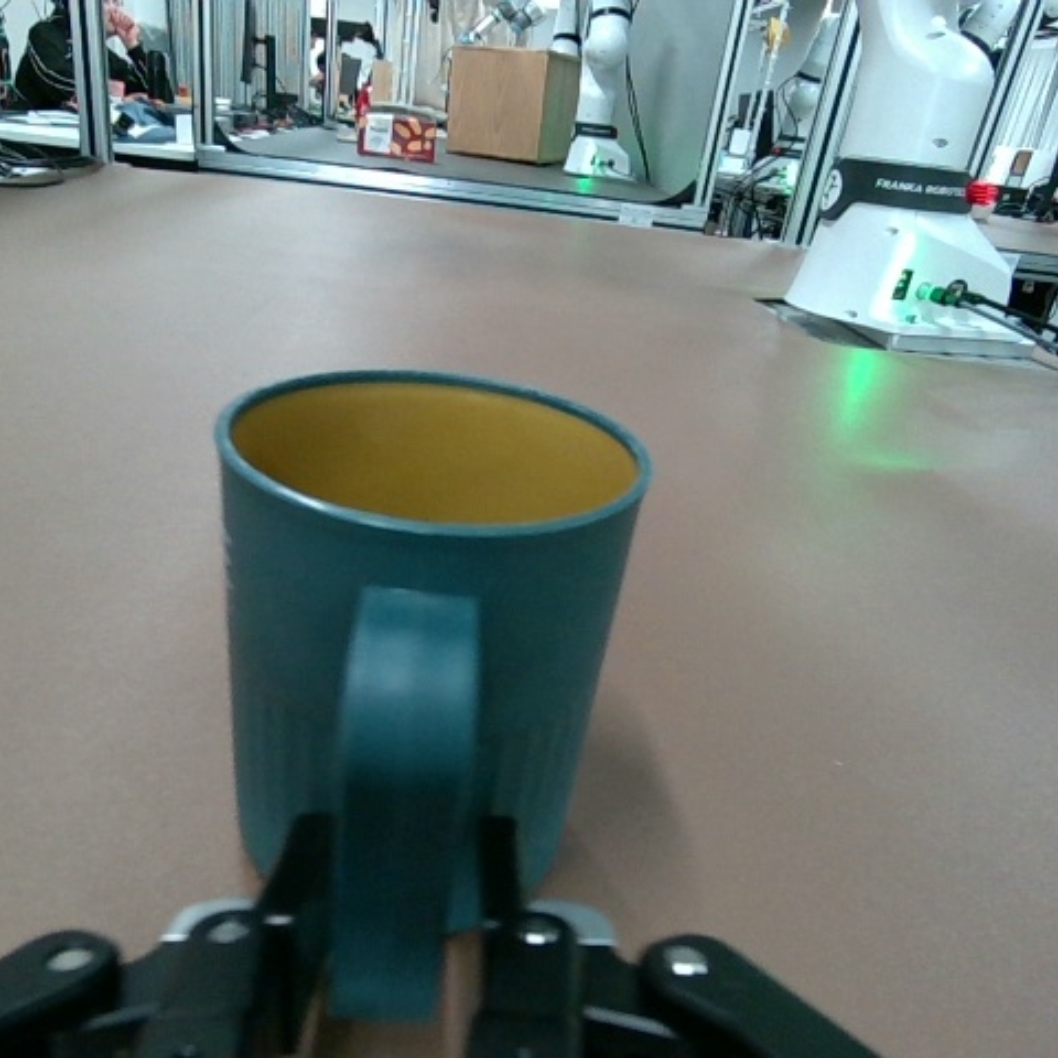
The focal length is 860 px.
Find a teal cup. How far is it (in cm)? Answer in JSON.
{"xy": [430, 527], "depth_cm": 12.1}
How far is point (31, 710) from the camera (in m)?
0.220
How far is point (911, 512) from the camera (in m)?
0.413
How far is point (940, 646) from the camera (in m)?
0.299
